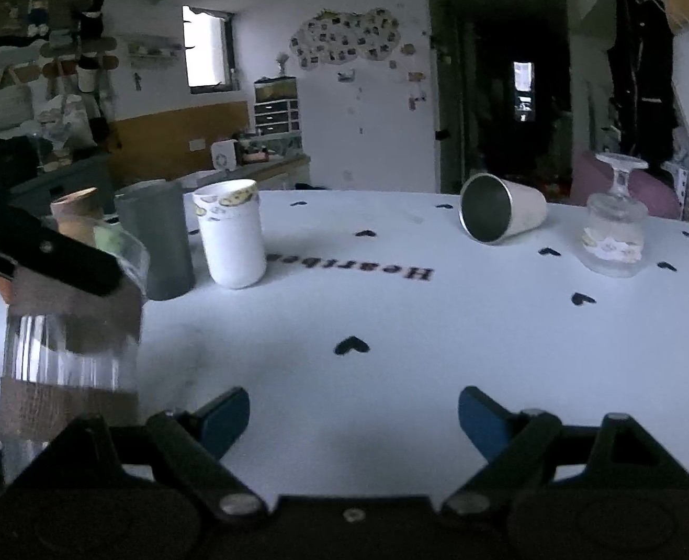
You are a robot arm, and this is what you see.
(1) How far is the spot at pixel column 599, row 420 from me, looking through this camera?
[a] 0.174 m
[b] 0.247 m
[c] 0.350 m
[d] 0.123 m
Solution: a
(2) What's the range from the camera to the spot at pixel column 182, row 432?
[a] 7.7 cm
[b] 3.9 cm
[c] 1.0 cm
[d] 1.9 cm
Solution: a
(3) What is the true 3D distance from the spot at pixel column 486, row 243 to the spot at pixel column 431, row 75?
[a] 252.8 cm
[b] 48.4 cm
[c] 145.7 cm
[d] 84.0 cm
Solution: a
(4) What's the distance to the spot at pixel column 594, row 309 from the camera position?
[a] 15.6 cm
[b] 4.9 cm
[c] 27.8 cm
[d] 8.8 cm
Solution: c
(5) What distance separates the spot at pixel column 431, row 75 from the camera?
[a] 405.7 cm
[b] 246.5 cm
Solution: b
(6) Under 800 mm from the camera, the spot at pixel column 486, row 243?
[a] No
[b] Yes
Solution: b
